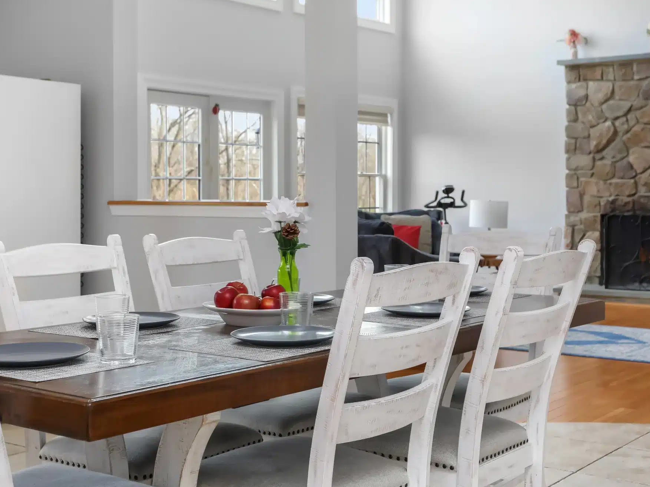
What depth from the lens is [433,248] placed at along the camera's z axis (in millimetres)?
8788

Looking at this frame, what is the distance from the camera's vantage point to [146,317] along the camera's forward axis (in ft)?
7.57

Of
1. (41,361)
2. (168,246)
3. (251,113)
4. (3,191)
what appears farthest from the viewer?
(251,113)

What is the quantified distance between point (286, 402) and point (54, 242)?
2.42m

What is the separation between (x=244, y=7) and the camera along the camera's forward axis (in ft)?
26.3

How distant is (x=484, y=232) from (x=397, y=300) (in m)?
1.57

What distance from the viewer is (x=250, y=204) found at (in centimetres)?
470

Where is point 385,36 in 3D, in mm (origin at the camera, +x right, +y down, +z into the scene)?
(642, -2197, 9936)

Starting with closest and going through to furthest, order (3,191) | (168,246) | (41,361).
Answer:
(41,361)
(168,246)
(3,191)

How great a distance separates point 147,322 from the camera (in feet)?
7.43

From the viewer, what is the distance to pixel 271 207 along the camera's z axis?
246 centimetres

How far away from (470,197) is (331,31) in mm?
5360

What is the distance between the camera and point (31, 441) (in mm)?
2390

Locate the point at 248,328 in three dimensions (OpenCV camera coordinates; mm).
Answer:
(-174, 194, 2155)

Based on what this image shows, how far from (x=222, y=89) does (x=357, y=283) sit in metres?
6.30

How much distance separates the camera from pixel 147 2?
7.13m

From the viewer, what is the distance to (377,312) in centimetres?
254

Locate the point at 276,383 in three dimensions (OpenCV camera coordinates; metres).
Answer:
(-0.09, 0.26, 1.78)

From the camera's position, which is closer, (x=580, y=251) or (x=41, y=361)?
(x=41, y=361)

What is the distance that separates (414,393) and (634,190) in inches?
288

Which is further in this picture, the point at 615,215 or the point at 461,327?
the point at 615,215

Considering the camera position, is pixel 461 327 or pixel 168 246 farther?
pixel 168 246

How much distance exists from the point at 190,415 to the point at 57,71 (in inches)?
160
